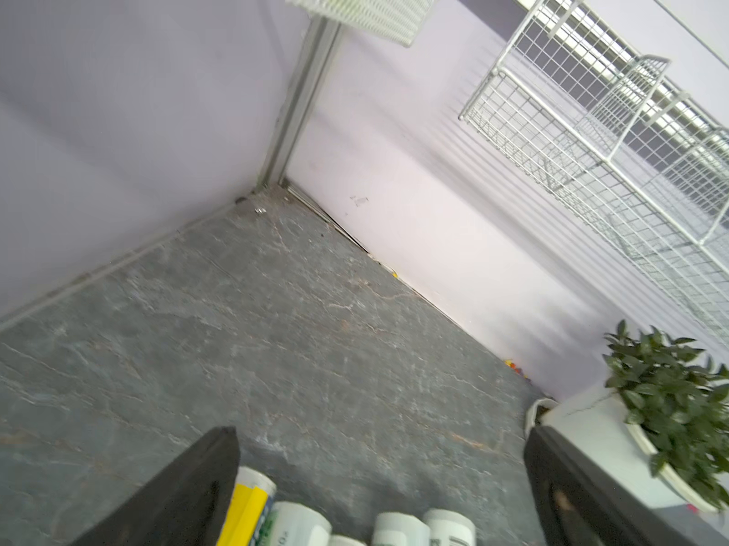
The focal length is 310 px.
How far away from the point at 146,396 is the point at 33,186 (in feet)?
0.55

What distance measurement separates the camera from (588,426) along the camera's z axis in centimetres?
39.4

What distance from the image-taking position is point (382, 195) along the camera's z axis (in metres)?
0.50

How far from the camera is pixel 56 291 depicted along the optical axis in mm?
278

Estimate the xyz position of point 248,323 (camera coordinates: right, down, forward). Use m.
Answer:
(-0.130, 0.053, 0.351)

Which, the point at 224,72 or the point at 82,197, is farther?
the point at 224,72

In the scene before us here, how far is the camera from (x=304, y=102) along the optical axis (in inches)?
17.99

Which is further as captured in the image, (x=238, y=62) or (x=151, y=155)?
(x=238, y=62)

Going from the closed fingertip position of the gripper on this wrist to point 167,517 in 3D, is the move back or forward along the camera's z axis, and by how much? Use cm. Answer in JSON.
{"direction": "back", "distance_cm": 2.6}

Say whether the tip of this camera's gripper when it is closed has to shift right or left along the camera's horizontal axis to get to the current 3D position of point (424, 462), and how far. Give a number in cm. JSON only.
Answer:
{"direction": "right", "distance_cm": 6.6}

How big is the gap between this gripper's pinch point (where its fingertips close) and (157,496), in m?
0.06

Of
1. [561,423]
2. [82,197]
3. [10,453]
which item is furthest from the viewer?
[561,423]

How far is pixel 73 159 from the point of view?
0.786 feet

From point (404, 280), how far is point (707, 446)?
411 millimetres

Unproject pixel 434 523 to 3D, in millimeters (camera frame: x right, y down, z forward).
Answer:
(62, 207, 270)

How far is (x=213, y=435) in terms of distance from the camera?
90 mm

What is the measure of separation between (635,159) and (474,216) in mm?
205

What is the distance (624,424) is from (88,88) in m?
0.59

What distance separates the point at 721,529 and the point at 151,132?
3.625 feet

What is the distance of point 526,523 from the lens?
1.195 feet

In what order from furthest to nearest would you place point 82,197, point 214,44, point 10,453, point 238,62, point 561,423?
point 561,423 > point 238,62 > point 214,44 > point 82,197 > point 10,453

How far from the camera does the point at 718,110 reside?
0.34 metres

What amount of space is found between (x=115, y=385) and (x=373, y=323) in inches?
11.47

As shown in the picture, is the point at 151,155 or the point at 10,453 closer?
the point at 10,453

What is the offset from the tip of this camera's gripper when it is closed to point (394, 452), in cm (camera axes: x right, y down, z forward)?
(3.0, 13.6, 24.3)

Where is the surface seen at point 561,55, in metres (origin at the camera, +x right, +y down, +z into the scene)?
(0.238, -0.247, 0.359)

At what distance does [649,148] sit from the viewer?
36.7 centimetres
